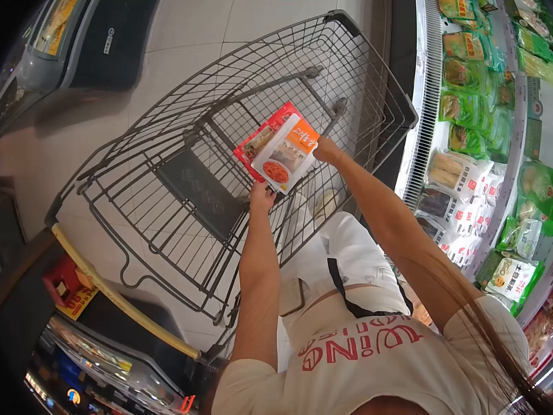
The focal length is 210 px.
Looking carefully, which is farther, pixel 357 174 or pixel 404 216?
pixel 357 174

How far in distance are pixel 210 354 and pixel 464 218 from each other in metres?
0.982

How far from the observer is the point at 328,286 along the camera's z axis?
458mm

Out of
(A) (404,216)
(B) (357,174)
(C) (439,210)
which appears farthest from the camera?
(C) (439,210)

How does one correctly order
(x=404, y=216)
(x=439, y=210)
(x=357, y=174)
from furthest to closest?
(x=439, y=210), (x=357, y=174), (x=404, y=216)

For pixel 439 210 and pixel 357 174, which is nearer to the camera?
pixel 357 174

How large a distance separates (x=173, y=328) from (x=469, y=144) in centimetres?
275.9

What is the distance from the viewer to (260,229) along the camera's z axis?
19.05 inches

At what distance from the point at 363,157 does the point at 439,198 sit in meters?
0.485

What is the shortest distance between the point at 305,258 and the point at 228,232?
22.5 centimetres

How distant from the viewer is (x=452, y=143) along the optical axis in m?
0.640

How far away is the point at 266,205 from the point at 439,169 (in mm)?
685

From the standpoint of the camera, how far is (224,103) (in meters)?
0.659

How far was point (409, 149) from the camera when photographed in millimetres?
702

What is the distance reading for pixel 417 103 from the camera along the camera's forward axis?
62.0cm

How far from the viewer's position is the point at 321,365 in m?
0.189

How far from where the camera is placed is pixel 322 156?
49.5 cm

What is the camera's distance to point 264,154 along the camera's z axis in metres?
0.677

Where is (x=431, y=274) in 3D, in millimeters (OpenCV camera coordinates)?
(216, 96, 231)

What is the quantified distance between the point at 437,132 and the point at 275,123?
655 millimetres

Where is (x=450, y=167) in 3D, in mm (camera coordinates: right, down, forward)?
(664, -158, 603)

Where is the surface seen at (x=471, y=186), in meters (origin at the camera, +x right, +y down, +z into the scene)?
(0.728, -0.084, 0.545)
